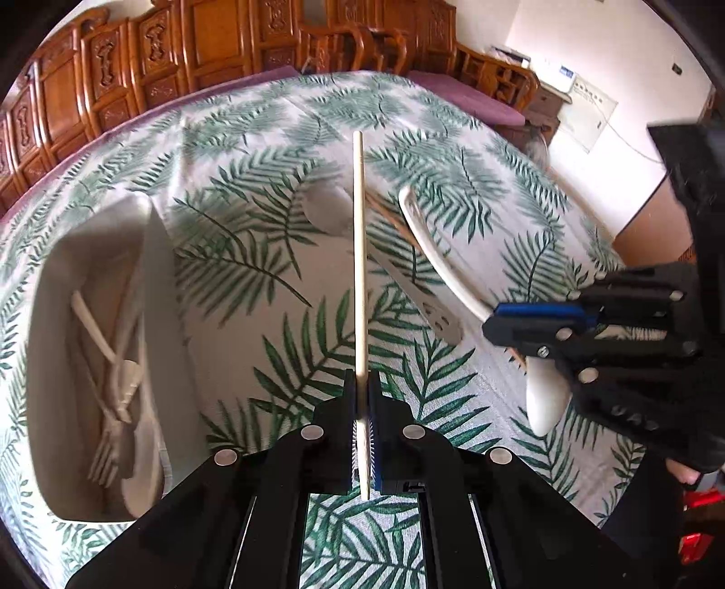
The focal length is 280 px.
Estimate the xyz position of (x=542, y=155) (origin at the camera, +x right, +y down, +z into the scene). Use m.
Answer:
(1.074, -0.914, 1.219)

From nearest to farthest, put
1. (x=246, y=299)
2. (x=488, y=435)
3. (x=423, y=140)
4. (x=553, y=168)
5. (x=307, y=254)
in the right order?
(x=488, y=435), (x=246, y=299), (x=307, y=254), (x=423, y=140), (x=553, y=168)

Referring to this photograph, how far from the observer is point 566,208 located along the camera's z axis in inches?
11.71

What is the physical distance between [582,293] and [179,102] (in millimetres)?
1058

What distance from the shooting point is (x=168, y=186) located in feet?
0.73

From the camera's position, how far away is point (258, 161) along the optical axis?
0.821ft

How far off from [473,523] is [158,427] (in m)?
0.11

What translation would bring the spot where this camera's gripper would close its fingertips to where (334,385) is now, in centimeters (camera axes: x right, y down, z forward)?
(-1.5, 0.9, 2.4)

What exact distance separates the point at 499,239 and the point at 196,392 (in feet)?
0.89

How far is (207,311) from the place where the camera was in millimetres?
165

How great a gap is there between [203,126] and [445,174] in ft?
1.13

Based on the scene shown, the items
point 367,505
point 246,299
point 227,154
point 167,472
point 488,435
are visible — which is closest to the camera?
point 167,472

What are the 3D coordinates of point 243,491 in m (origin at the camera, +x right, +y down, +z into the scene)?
(-0.032, 0.050, 0.059)

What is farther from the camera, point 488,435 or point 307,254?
point 307,254

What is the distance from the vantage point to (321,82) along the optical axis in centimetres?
40.9

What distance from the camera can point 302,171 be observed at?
0.805 ft

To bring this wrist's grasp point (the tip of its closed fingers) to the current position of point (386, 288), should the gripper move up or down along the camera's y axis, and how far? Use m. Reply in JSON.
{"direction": "up", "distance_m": 0.048}

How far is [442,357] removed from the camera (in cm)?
17.0

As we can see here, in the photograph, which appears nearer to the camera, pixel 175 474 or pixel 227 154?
pixel 175 474

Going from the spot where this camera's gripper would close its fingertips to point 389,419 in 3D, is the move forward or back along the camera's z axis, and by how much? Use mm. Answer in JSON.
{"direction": "back", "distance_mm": 45}

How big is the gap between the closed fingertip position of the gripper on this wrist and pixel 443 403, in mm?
60

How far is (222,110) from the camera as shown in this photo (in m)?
0.32

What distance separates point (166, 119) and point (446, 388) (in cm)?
57.2

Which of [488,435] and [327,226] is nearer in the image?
[488,435]

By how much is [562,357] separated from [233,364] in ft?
0.56

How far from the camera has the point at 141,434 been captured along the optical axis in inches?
4.64

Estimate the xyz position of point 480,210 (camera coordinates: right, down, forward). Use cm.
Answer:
(12.0, -9.9, 25.1)
